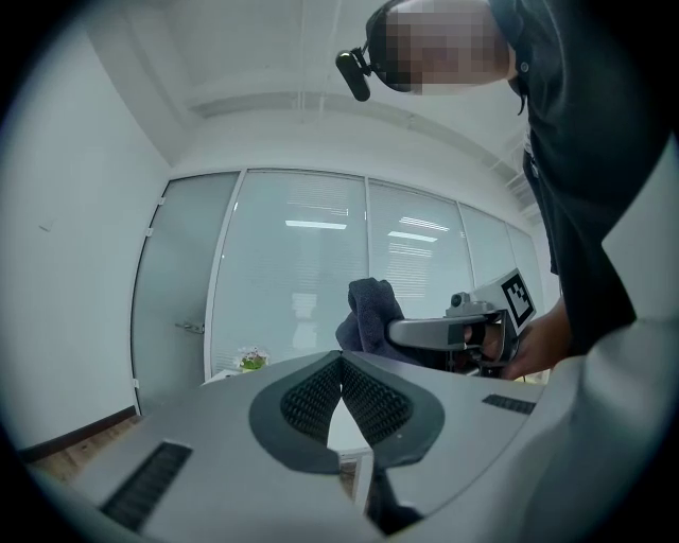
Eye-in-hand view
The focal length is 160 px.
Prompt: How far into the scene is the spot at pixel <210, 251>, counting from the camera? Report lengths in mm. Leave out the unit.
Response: 971

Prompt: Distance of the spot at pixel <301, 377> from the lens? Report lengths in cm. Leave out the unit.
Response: 6.8

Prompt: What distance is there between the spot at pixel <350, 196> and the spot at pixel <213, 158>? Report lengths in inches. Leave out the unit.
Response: 56.1

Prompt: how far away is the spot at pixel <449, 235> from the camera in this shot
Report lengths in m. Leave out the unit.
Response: 1.285

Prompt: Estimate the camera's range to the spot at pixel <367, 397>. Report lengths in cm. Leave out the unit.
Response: 7.0

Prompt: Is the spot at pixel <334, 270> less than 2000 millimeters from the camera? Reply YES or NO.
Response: YES

